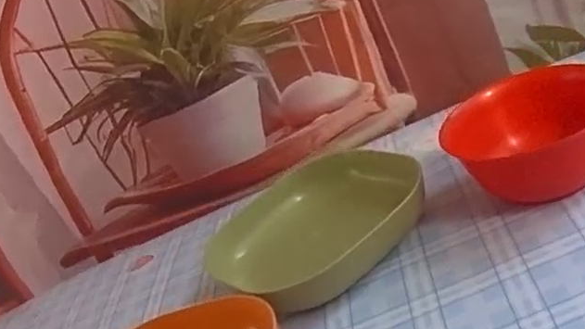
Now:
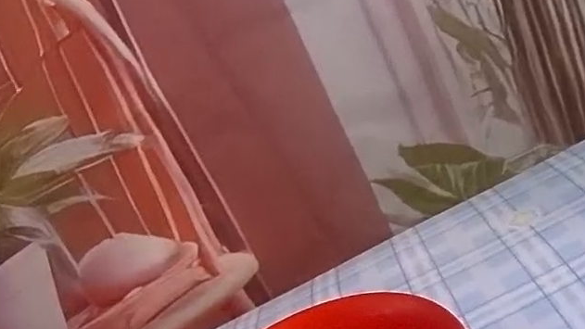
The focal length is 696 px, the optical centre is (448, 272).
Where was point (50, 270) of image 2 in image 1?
[258, 96]
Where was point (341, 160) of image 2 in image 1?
[485, 32]
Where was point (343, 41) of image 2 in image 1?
out of view
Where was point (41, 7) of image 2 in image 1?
out of view
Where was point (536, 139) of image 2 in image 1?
out of view
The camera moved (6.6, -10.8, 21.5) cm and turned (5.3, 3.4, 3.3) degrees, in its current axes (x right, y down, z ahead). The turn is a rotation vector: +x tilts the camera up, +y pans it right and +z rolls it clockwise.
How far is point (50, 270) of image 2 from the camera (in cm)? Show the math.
In image 1: (258, 96)
Lens distortion: too large to triangulate
Depth ≈ 49.3 cm
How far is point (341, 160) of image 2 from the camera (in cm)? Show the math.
In image 1: (485, 32)
Lens distortion: too large to triangulate
Depth ≈ 53.1 cm
